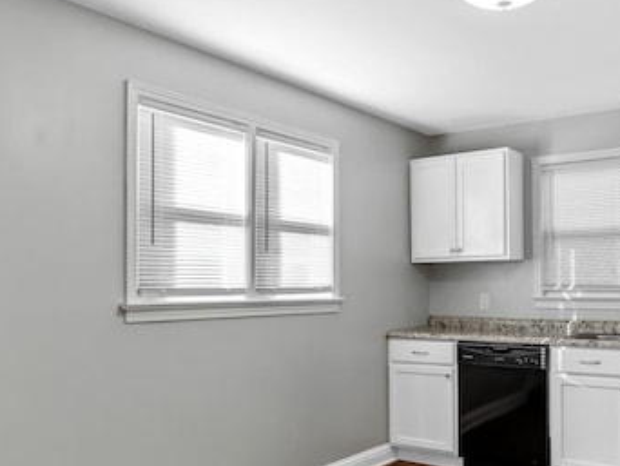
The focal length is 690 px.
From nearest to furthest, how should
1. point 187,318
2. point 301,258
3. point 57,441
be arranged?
point 57,441
point 187,318
point 301,258

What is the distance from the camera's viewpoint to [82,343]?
9.42ft

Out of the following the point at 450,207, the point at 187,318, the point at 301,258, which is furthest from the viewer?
the point at 450,207

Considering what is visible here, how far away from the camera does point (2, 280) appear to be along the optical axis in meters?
2.62

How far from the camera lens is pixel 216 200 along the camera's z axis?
11.7 ft

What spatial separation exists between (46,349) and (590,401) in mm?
2990

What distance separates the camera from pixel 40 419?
270 cm

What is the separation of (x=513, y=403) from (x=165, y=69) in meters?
2.78

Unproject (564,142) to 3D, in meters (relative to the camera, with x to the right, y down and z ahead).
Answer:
(1.77, -0.62, 4.78)

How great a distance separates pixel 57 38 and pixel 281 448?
2335 mm

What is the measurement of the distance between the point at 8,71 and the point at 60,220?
58 centimetres

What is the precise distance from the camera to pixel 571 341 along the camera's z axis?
4032mm

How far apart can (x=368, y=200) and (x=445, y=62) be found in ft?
4.10

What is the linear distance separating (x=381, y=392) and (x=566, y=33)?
256 centimetres

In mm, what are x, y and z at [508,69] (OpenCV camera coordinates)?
(1088, -883, 3807)

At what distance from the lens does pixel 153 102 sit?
326cm

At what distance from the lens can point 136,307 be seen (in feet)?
10.1

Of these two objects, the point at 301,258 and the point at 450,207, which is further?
the point at 450,207

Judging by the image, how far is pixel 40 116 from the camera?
2806mm

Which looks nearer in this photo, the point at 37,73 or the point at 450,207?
the point at 37,73

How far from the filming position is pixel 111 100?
3.08 metres

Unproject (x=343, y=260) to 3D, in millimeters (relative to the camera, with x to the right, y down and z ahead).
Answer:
(218, 180, 4406)

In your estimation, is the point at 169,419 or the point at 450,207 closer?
the point at 169,419
